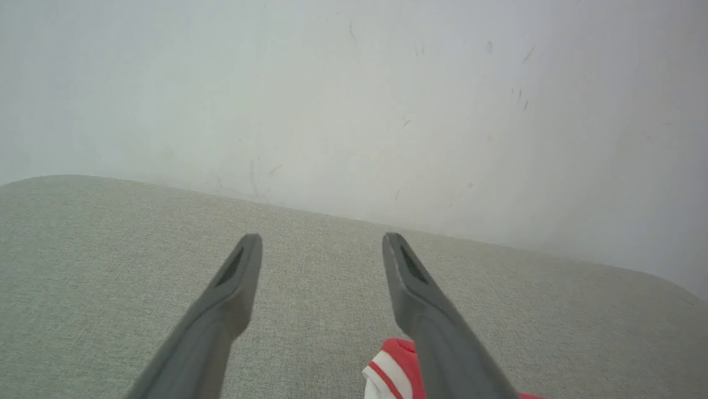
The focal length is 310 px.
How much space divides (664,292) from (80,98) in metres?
0.97

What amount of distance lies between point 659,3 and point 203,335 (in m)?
0.70

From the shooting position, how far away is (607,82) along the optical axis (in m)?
0.51

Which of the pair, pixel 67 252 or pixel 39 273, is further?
pixel 67 252

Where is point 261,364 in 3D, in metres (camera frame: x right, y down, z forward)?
(-0.064, 0.113, 0.210)

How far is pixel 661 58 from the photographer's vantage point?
50.1 centimetres

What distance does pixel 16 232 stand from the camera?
26.4 cm

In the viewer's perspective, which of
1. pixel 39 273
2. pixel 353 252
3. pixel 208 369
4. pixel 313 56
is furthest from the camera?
pixel 313 56

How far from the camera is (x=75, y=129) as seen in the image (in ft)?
1.58

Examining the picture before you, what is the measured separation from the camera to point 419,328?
2.99 inches

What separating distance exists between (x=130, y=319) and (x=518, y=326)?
33.8 cm

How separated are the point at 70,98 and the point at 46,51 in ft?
0.23

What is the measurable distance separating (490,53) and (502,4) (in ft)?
0.21

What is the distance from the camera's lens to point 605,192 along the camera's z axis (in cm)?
62.2

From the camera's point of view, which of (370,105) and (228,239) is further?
(370,105)

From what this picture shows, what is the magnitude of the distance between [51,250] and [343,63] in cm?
41.5

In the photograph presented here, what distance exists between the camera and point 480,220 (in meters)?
0.63

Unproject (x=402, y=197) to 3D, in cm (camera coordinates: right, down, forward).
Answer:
(8.9, -0.3, 59.3)

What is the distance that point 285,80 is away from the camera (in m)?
0.47

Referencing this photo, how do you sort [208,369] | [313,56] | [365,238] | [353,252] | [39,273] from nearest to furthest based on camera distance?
1. [208,369]
2. [39,273]
3. [353,252]
4. [365,238]
5. [313,56]

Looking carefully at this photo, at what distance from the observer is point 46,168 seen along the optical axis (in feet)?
1.68

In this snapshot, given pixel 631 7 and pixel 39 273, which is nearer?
pixel 39 273

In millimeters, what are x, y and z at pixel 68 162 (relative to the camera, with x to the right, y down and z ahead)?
(-507, -65, 509)
